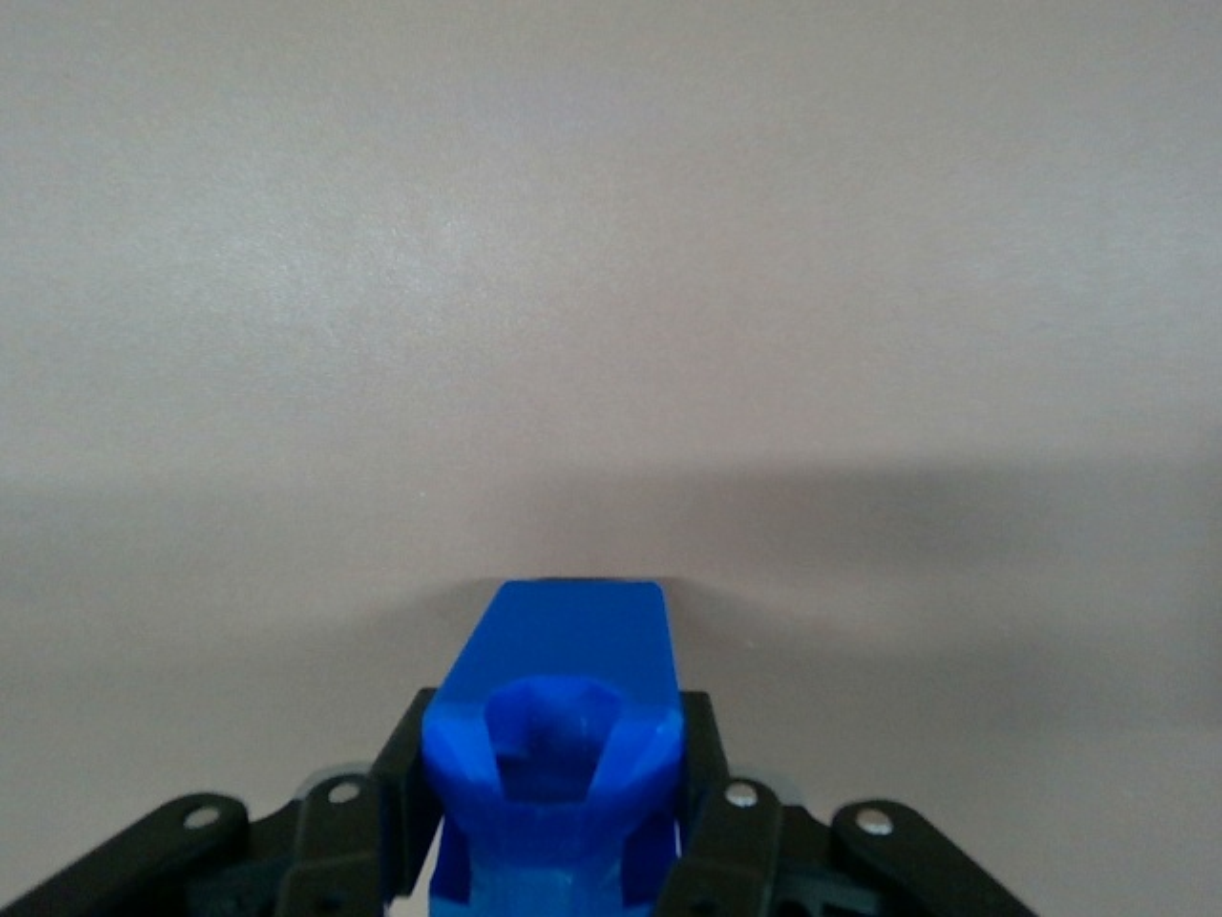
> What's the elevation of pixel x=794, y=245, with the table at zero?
It's 0.0 in up.
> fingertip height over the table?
The tips are 2.6 in up.
